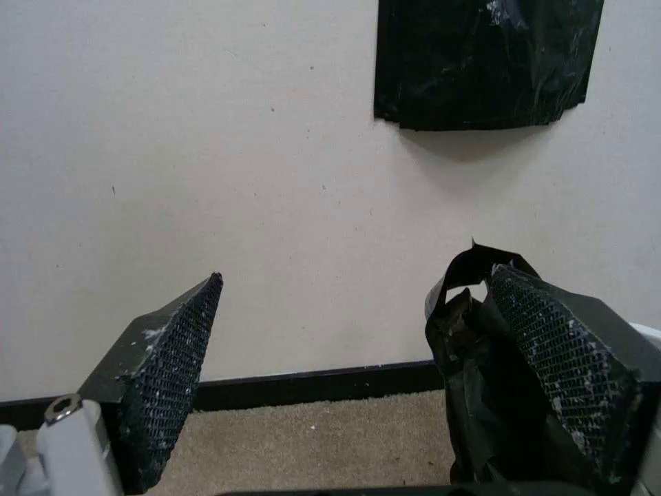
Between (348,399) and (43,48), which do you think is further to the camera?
(348,399)

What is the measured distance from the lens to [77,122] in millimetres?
493

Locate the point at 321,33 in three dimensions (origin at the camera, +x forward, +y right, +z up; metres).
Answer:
(0.471, -0.013, 0.233)

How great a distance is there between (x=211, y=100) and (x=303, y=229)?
0.667 ft

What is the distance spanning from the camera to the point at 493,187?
0.549 m

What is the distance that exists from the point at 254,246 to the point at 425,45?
0.348 metres

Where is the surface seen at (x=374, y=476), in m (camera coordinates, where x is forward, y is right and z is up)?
(0.548, 0.073, -0.273)

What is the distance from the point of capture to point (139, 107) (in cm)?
49.1

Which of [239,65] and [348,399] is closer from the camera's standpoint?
[239,65]

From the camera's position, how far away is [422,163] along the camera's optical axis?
0.533 meters

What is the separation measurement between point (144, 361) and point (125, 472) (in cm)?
1.9

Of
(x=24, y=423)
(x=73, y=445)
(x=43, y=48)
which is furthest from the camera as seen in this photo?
(x=24, y=423)

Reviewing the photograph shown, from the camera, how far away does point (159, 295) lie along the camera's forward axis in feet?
1.928

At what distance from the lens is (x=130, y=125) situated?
1.633ft

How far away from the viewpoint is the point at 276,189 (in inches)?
21.17

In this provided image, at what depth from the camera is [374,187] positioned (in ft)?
1.781

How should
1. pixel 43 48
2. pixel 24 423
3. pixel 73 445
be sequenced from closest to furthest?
1. pixel 73 445
2. pixel 43 48
3. pixel 24 423

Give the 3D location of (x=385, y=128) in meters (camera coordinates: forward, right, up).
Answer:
(0.514, 0.084, 0.144)

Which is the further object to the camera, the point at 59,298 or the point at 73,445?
the point at 59,298

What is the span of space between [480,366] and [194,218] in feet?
1.472

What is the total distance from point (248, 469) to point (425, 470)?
0.973 ft

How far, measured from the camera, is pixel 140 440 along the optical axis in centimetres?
7.6

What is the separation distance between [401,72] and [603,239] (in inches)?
16.83
